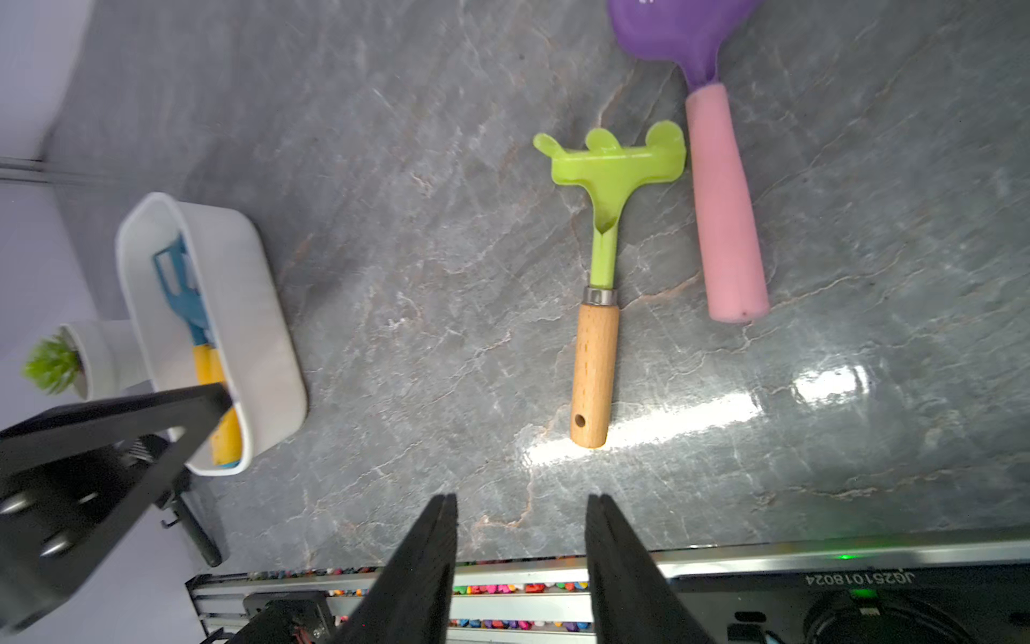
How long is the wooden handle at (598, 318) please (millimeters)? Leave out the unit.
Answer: 77
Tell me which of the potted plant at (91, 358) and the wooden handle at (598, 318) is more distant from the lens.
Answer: potted plant
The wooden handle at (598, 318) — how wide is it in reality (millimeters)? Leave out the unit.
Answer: 22
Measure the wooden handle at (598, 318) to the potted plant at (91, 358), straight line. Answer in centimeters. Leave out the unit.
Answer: 56.1
